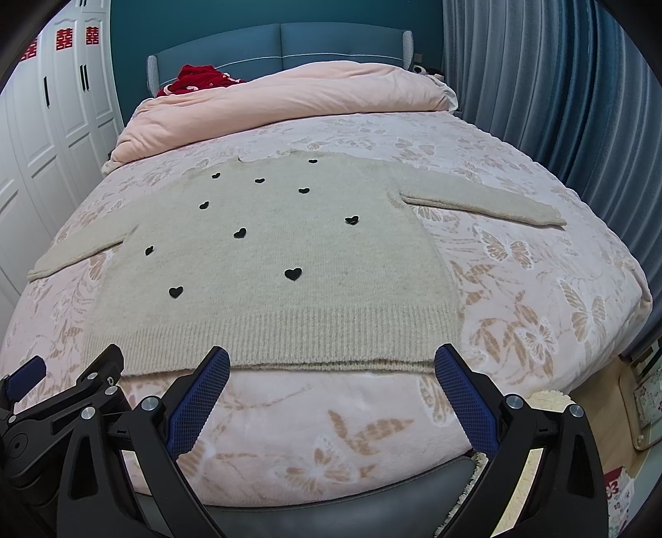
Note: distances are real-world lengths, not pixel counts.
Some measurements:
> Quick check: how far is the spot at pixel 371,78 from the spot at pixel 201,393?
Around 1491 mm
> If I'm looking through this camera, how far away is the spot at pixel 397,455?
Around 179 mm
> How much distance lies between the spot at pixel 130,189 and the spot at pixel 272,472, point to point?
Around 797 mm
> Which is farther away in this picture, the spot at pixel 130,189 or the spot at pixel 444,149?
The spot at pixel 444,149
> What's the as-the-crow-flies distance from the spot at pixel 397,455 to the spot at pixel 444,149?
Around 812 mm
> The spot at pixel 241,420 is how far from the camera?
Around 192 mm
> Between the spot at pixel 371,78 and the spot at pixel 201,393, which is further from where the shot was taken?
The spot at pixel 371,78
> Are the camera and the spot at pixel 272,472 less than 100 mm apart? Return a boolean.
False
